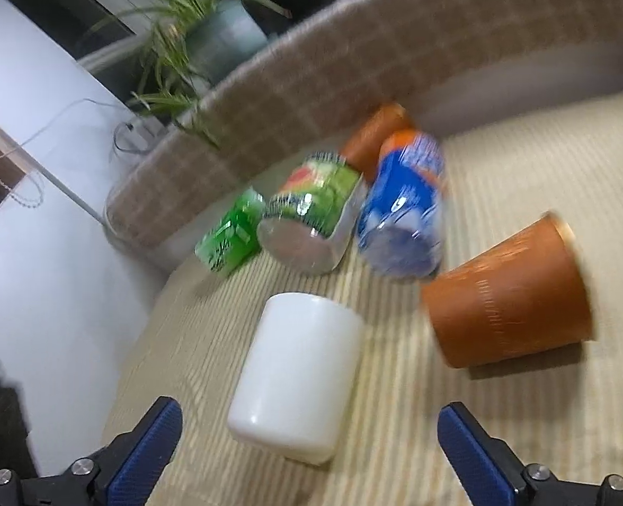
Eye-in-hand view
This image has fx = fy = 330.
> What's the z-distance of the potted plant seen at (208, 34) from the camera, in m? No need to be exact. Answer in a sentence.
The potted plant seen at (208, 34) is at a depth of 0.42 m.
> What's the camera depth reading for the spot at (171, 413), in m? No need to be exact. Answer in a sentence.
In camera coordinates, the spot at (171, 413) has a depth of 0.09 m.
> Quick one: the spot at (525, 251) or the spot at (352, 208), which is farther out from the camera? Answer in a sentence.
Of the spot at (352, 208) and the spot at (525, 251), the one sitting further away is the spot at (352, 208).
> The orange cup seen at (510, 299) is how far from the camera, in m? No need to be exact. Answer in a sentence.
As far as I can tell, the orange cup seen at (510, 299) is 0.13 m from the camera.
> Depth of the spot at (521, 168) from the viewer, in m? No need to be exact. Answer in a sentence.
The z-distance from the camera to the spot at (521, 168) is 0.26 m.
> For this photo, is the spot at (56, 316) or the spot at (179, 69) closer to the camera? Answer in a sentence.
Of the spot at (56, 316) and the spot at (179, 69), the shallower in depth is the spot at (179, 69).
